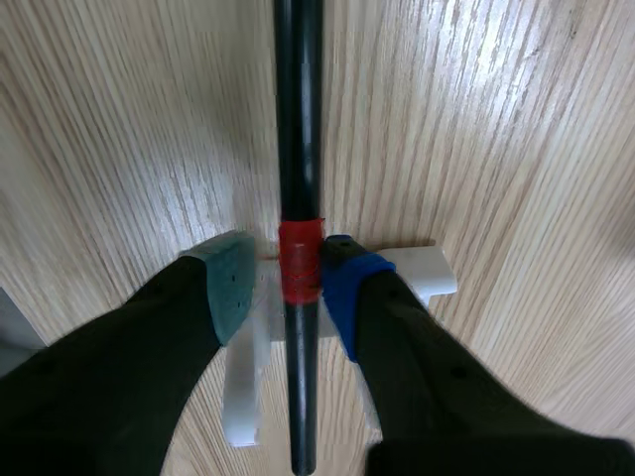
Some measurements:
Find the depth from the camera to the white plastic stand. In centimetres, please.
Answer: 14.2
